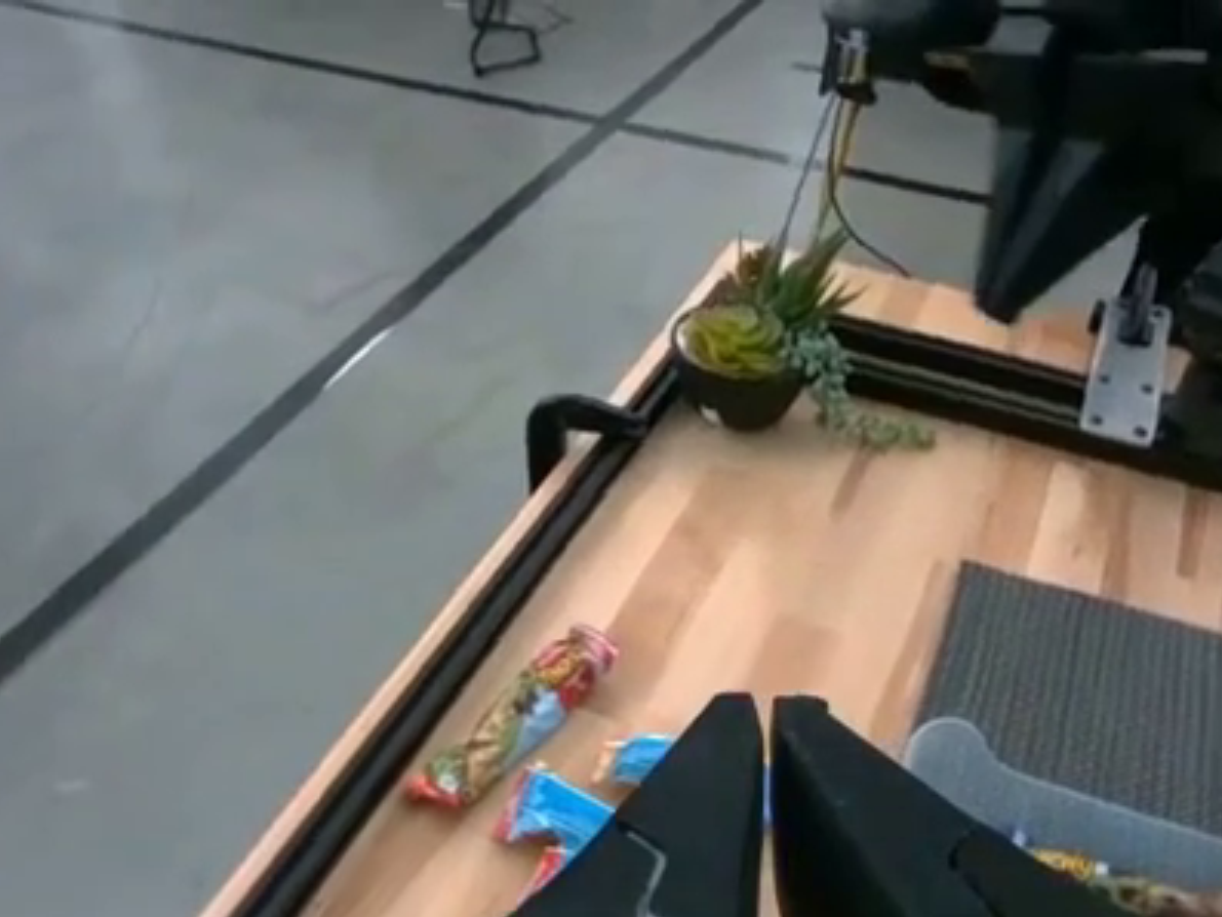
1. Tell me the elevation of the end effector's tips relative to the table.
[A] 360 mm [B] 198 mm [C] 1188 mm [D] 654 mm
A
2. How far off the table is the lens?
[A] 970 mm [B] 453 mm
B
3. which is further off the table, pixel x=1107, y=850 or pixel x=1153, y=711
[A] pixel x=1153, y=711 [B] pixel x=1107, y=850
B
